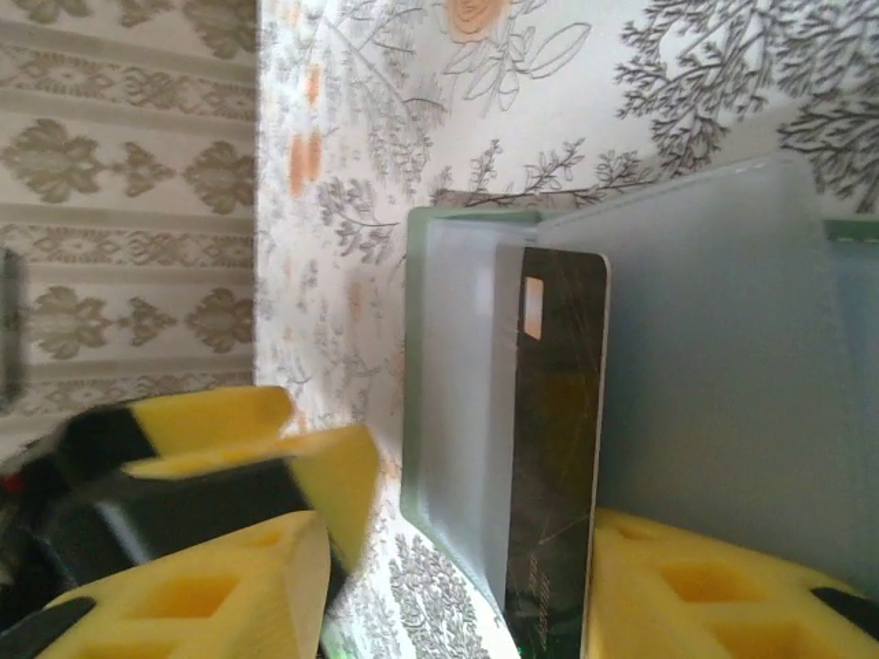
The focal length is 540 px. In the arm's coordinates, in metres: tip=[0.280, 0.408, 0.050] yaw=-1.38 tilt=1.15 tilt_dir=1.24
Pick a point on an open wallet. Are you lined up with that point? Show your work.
Open wallet: pixel (714, 330)
Spot straight below the gripper: (608, 501)
Gap right in the picture ≈ 0.031 m
Gap up in the picture ≈ 0.035 m
Picture right, in the arm's axes = (cos(yaw), sin(yaw)) = (cos(-1.38), sin(-1.38)) = (0.190, -0.982)
Picture up, in the arm's axes = (-sin(yaw), cos(yaw)) = (0.982, 0.190)
Move = gap right · picture right + gap up · picture up = 0.031 · (0.190, -0.982) + 0.035 · (0.982, 0.190) = (0.040, -0.024) m
Goal = tip + move = (0.280, 0.408) + (0.040, -0.024) = (0.320, 0.384) m
Length of the move = √(0.040² + (-0.024)²) = 0.047 m
Lined up (within 0.02 m)? 0.047 ≥ 0.02, so no
